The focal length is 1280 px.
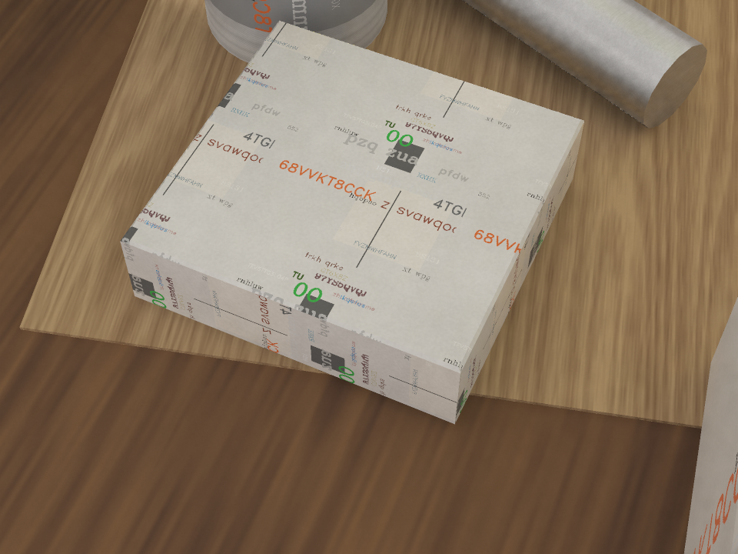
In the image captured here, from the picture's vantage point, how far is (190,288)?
0.311 meters

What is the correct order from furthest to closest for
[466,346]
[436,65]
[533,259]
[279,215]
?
[436,65]
[533,259]
[279,215]
[466,346]

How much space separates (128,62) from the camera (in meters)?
0.377

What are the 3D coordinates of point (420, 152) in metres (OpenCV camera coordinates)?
(0.013, -0.031, 0.323)

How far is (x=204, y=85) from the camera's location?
0.372 m

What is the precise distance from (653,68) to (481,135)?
53mm

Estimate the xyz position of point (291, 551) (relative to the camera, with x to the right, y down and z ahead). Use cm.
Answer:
(-1.7, 6.2, 28.9)

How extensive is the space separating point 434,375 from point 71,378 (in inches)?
3.59

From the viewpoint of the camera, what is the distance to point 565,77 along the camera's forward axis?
37.3cm

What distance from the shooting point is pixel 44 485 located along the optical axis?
298 mm

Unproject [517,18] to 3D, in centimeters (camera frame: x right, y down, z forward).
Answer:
(4.2, -7.4, 36.5)

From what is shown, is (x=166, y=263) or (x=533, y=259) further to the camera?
(x=533, y=259)

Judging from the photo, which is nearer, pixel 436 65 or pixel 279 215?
pixel 279 215

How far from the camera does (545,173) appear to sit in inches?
12.58

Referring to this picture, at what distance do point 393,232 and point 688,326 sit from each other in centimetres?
7.9

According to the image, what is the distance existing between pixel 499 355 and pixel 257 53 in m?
0.104

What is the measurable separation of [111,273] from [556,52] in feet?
0.452

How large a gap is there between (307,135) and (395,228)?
1.47 inches

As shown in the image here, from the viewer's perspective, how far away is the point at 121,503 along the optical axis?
29.6 cm

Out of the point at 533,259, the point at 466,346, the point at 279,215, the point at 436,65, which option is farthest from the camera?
the point at 436,65

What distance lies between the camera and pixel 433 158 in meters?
0.322

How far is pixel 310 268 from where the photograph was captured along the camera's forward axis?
0.303m
